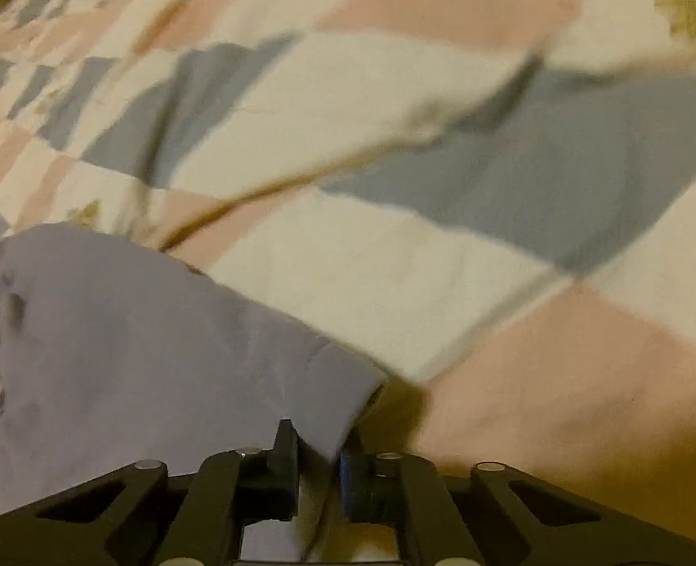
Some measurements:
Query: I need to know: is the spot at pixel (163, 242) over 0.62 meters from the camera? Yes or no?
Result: no
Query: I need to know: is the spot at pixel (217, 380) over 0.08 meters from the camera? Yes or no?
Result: yes
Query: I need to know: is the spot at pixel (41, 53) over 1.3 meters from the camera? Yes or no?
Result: no
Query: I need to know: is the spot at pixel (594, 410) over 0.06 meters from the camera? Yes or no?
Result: yes
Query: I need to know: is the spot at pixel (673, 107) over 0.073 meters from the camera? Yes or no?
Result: yes
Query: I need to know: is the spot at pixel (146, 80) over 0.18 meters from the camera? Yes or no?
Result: yes
